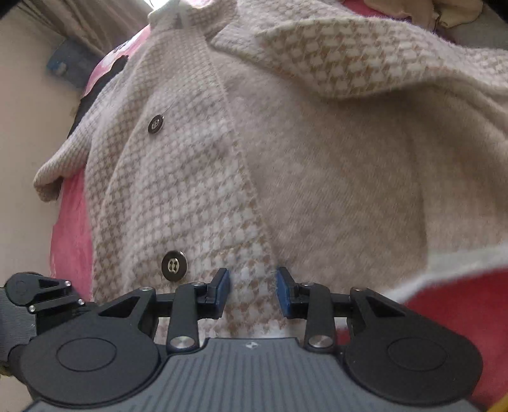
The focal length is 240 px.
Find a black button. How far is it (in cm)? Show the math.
Position in the image: (173, 266)
Opposite edges: (174, 250), (174, 281)
Apparent size = 281 - 250 = 31 px
True size ≈ 2.1 cm
Depth = focal length × true size / apparent size = 240 × 2.1 / 31 = 16.3 cm
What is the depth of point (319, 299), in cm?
8.2
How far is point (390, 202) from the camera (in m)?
0.125
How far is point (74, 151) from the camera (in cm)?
33.0
